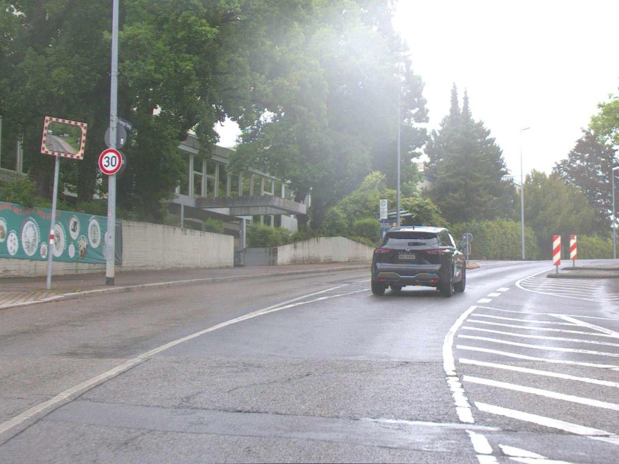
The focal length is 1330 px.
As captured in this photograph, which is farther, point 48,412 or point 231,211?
point 231,211

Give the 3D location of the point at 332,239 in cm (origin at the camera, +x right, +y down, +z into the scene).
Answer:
(114, 38, 6454)

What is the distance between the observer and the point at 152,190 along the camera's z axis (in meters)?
44.9

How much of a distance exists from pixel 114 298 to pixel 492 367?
517 inches

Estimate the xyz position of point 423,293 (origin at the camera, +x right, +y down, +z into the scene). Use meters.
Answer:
(2.52, 1.35, 29.40)

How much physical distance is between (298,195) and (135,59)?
3193cm

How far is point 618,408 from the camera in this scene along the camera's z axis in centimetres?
1058

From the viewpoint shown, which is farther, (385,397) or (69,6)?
(69,6)

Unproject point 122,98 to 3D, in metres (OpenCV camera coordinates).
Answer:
(-5.41, -3.82, 38.28)

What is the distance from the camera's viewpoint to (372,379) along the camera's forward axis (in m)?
12.5

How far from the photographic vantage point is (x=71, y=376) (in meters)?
13.0

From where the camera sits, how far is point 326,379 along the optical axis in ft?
41.5

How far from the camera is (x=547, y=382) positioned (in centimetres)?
1242

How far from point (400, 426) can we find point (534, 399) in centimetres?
189

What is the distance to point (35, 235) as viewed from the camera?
3525cm

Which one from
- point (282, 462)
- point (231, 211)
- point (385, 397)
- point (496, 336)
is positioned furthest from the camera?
point (231, 211)

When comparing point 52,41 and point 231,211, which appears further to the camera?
point 231,211

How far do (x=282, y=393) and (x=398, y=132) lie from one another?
51285 mm

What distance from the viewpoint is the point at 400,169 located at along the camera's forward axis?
69.7 m

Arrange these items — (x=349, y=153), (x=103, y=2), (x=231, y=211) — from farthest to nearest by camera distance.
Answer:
1. (x=349, y=153)
2. (x=231, y=211)
3. (x=103, y=2)

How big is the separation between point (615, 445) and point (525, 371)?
4.53 metres

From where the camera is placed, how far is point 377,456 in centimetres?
840

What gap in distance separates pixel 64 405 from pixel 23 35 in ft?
82.6
